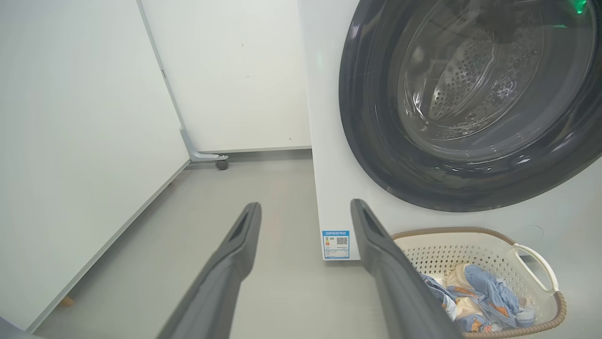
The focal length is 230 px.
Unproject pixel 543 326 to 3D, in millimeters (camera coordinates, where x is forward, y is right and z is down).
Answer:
(322, 364, 249)

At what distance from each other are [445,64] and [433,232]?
35.5cm

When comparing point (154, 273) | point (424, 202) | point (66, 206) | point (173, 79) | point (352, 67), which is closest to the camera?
point (352, 67)

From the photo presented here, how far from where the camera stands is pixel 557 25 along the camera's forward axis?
0.33 m

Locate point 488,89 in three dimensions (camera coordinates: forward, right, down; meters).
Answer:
(0.426, 0.351, -0.135)

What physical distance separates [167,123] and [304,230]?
708 mm

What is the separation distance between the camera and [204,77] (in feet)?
3.09

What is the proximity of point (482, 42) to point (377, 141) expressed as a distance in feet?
0.80

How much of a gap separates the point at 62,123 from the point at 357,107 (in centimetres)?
70.9

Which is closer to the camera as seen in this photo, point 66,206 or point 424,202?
point 424,202

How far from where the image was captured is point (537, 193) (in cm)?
41.7

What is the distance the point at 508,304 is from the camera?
1.359ft

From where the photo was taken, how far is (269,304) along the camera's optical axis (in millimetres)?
552

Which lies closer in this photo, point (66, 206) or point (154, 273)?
point (66, 206)

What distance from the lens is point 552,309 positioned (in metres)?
0.36

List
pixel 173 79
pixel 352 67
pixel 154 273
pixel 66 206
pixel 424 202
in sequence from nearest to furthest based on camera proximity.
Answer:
pixel 352 67, pixel 424 202, pixel 66 206, pixel 154 273, pixel 173 79

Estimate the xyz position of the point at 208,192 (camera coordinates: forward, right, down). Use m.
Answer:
(0.960, -0.384, 0.127)

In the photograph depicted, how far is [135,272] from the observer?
65.8cm

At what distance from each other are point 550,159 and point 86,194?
3.424 ft

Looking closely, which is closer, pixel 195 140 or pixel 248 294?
pixel 248 294

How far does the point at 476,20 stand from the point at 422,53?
93 mm

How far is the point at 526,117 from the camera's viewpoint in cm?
41.8

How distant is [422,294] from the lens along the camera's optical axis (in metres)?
0.07
